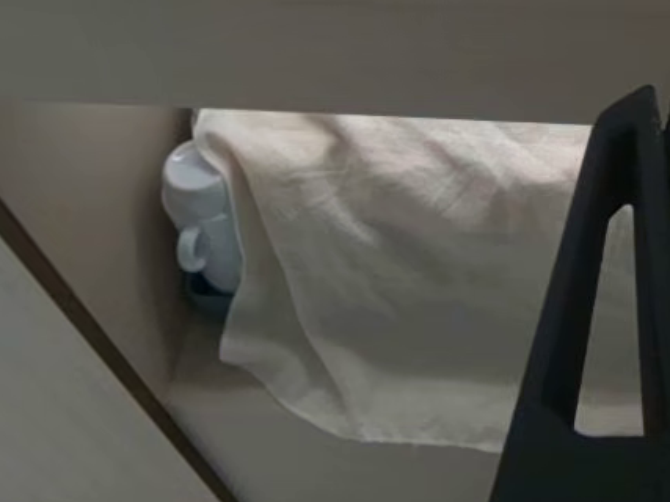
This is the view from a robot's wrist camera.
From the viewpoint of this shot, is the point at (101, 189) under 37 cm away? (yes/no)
no
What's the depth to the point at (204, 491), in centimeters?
104.4 cm
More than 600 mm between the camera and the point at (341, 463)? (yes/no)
yes
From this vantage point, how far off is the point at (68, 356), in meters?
0.832 m
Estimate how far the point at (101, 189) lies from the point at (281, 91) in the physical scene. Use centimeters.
28.7 cm
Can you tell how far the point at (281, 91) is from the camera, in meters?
0.524 m
